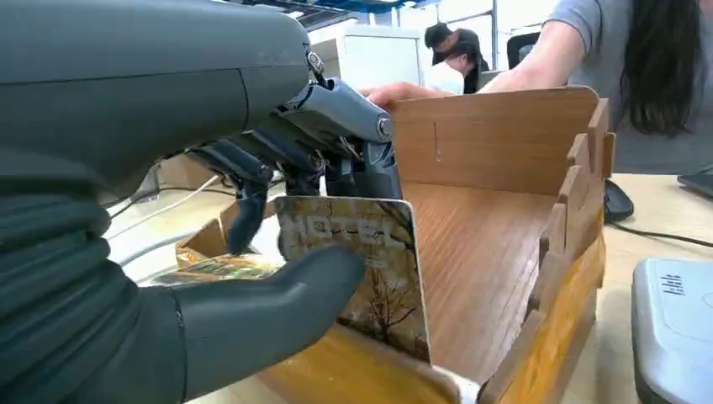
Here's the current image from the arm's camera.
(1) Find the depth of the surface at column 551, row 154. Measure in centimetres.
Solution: 21.7 cm
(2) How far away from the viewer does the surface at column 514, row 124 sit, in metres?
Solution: 0.226 m
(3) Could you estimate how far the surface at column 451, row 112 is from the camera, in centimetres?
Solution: 25.0 cm
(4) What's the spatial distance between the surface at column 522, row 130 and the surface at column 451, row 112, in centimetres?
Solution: 5.0 cm
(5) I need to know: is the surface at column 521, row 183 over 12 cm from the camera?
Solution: yes
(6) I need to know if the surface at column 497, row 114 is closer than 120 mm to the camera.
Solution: no
